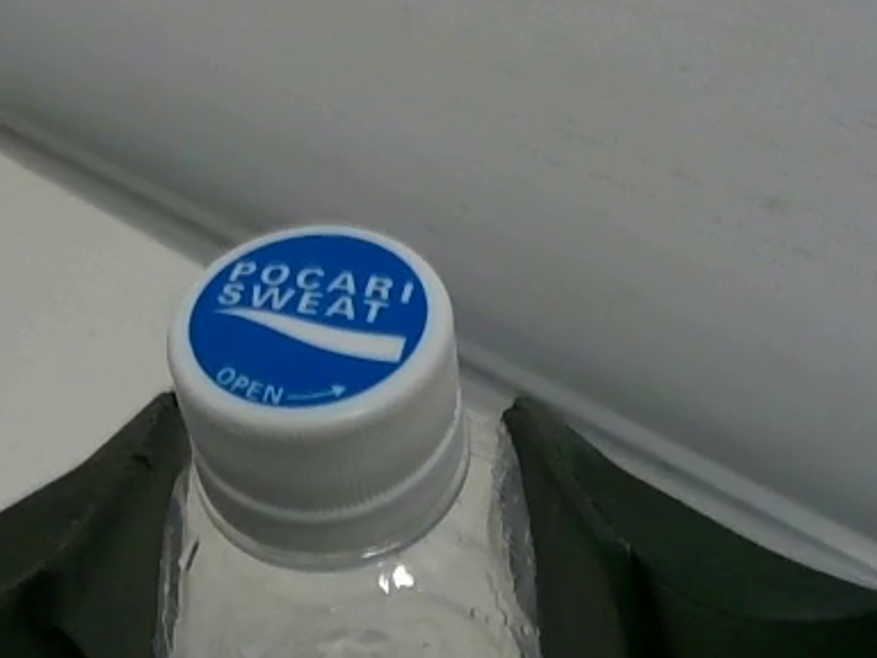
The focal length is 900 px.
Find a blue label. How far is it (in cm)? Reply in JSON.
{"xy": [311, 318], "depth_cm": 10.3}
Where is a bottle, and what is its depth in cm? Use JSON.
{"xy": [346, 643], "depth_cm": 11.4}
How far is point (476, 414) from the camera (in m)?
0.354
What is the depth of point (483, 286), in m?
0.396
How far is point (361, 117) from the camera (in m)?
0.391
